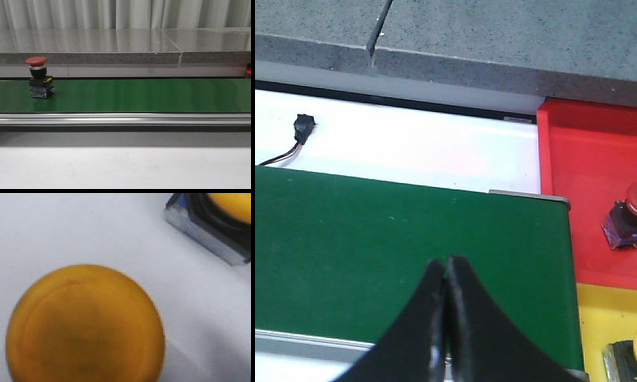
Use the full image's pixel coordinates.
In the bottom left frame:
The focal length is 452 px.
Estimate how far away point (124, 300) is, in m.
0.106
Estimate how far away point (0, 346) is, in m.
0.182
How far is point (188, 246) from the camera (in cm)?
18.2
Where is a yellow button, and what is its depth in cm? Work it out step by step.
Pixel: (86, 343)
Endpoints: (5, 345), (164, 345)
Apparent size = 164 − 5 = 159 px
Physical size ≈ 3.8 cm
Depth = focal length × physical size / apparent size = 452 × 3.8 / 159 = 10.8 cm
